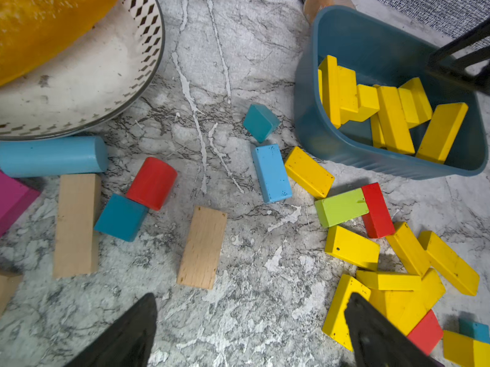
Suppose a robot must pull the lime-green block at <341, 206>, not push it, so it ends up further off-centre in the image. Which side of the lime-green block at <341, 206> should the gripper hold, right or left? Return JSON.
Answer:
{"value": "right"}
Would telling the robot to swing its gripper leftward in the camera frame send it toward it or away from it, with respect to the lime-green block at <341, 206>? Return JSON.
Answer:
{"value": "away from it"}
If you covered the left half of this photo with your hand, would most of the red block at <377, 210> still be visible? Return JSON.
Answer:
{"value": "yes"}
